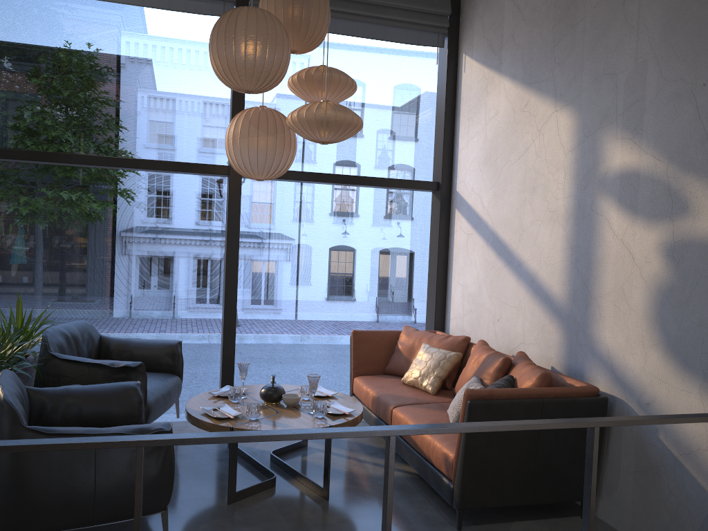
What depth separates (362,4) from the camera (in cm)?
509

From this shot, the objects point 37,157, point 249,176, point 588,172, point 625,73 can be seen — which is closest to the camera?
point 625,73

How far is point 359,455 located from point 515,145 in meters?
2.43

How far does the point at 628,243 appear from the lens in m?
3.23

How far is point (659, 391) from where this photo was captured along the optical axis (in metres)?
2.99

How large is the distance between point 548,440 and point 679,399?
26.1 inches

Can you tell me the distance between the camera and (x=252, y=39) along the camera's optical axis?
333 centimetres

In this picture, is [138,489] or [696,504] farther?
[696,504]

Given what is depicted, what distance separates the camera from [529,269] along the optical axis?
4135mm

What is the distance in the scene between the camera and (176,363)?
4581 mm

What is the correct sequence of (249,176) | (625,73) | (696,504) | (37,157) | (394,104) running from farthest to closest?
(394,104), (37,157), (249,176), (625,73), (696,504)

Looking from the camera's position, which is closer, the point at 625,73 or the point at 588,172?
the point at 625,73

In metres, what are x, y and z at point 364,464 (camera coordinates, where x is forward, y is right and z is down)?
(4.04, 0.07, 1.31)

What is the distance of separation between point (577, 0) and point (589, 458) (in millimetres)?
2818

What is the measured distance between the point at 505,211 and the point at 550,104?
83 centimetres

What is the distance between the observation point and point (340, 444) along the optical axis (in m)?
4.44

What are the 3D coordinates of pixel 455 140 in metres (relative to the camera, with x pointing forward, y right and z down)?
(5.33, 0.89, -1.09)

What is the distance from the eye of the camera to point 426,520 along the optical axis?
325 centimetres

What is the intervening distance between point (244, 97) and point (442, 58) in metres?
1.81

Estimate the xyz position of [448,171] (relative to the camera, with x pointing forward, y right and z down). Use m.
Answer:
(5.36, 0.83, -0.82)

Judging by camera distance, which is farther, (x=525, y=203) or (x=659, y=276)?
(x=525, y=203)

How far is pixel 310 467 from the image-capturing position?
3958mm

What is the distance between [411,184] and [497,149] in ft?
3.07
